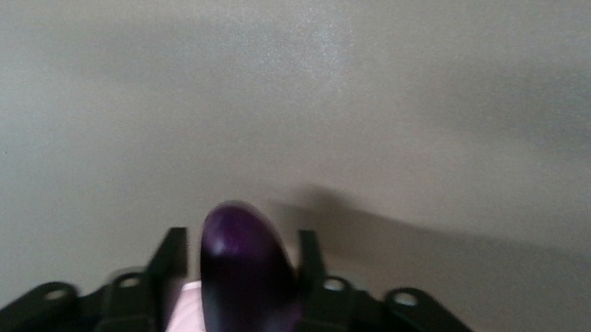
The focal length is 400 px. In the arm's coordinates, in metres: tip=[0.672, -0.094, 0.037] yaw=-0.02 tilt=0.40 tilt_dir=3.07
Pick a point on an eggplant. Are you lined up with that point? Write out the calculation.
Eggplant: pixel (242, 277)
Going straight down, the gripper lands at: (240, 266)
Error right in the picture ~ 0.009 m
Error up in the picture ~ 0.004 m
Picture right, in the arm's axes = (cos(yaw), sin(yaw)) = (cos(-0.02), sin(-0.02)) = (1.000, -0.020)
Picture up, in the arm's axes = (-sin(yaw), cos(yaw)) = (0.020, 1.000)
Move = error right * picture right + error up * picture up = 0.009 * (1.000, -0.020) + 0.004 * (0.020, 1.000) = (0.009, 0.004) m
New position = tip + move = (0.672, -0.094) + (0.009, 0.004) = (0.681, -0.090) m
Length of the move = sqrt(0.009**2 + 0.004**2) = 0.010 m
Lined up (within 0.02 m)? 0.010 < 0.02, so yes
